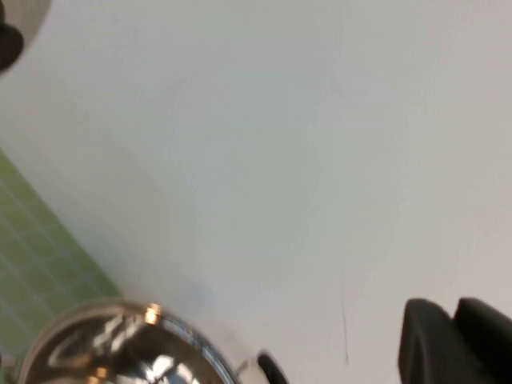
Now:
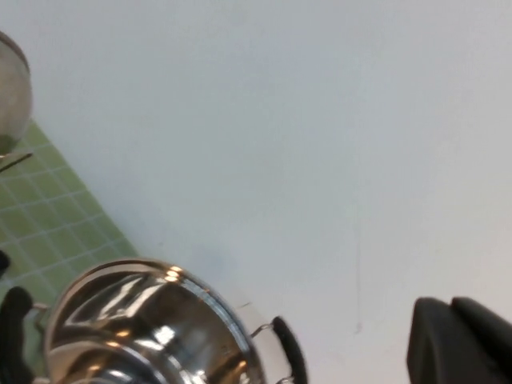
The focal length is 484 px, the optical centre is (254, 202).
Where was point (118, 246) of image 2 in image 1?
[94, 280]
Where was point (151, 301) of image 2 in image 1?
[131, 342]
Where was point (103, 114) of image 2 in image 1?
[75, 143]
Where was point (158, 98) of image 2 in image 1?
[132, 127]
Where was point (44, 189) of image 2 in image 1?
[14, 223]
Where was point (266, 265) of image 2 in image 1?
[249, 295]
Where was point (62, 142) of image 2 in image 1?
[33, 172]
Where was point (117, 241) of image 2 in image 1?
[93, 274]
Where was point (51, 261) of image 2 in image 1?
[24, 301]
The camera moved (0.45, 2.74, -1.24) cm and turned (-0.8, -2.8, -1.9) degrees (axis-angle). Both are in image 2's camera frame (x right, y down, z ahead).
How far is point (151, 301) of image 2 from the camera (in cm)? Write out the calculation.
Same point in image 1: (131, 342)
Lens distortion: small
Corrected for the turn = (131, 342) rotated by (0.8, 2.8, 1.9) degrees = (152, 329)
Parallax in y = 329 - 301 = 28 px
Pixels from centre = 329 - 202 = 127 px
Depth = (focal length · move down - pixels from centre · move ahead) / parallax = (484 · 2.74 - 127 · (-1.24)) / 28 = (1326.16 - (-157.48)) / 28 = 1483.64 / 28 = 53.0 cm
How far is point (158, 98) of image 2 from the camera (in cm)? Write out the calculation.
Same point in image 1: (132, 127)
Lens distortion: small
Corrected for the turn = (132, 127) rotated by (0.8, 2.8, 1.9) degrees = (159, 117)
Parallax in y = 117 - 98 = 19 px
Pixels from centre = 117 - 202 = -85 px
Depth = (focal length · move down - pixels from centre · move ahead) / parallax = (484 · 2.74 - (-85) · (-1.24)) / 19 = (1326.16 - 105.4) / 19 = 1220.76 / 19 = 64.3 cm
